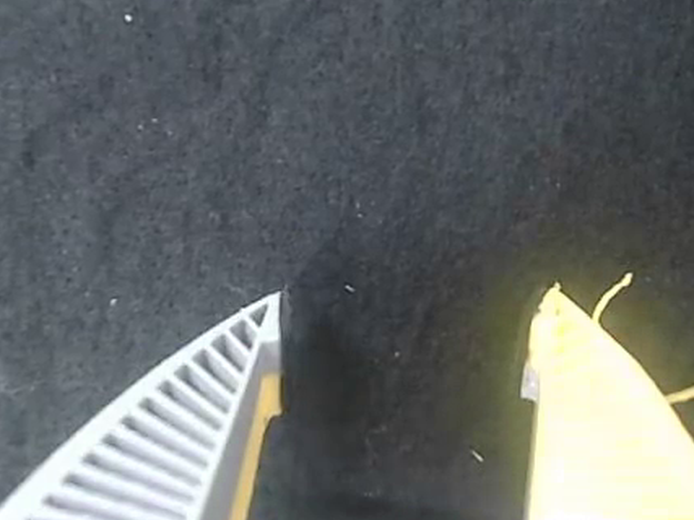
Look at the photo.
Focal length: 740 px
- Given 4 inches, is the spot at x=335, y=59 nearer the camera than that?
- No
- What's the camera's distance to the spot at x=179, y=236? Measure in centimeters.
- Roughly 12.9 centimeters
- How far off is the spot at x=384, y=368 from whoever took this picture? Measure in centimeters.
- Roughly 12.7 centimeters
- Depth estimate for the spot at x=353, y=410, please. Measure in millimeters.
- Roughly 128 millimeters
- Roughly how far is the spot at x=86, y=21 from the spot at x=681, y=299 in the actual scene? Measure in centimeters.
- Roughly 11.2 centimeters
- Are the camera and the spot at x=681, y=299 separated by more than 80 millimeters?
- Yes
